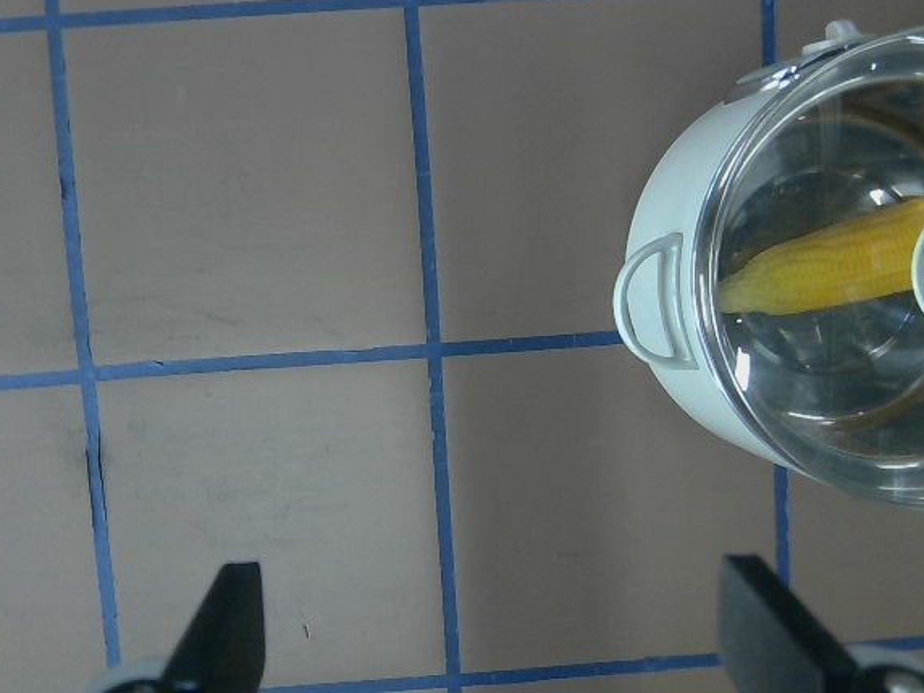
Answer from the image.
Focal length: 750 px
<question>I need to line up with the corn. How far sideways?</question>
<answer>23.2 cm right</answer>
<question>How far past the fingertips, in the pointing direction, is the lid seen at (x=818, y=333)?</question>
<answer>approximately 31.1 cm</answer>
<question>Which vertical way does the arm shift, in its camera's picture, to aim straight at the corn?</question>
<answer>up</answer>
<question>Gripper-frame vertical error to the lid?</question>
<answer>0.8 cm up</answer>
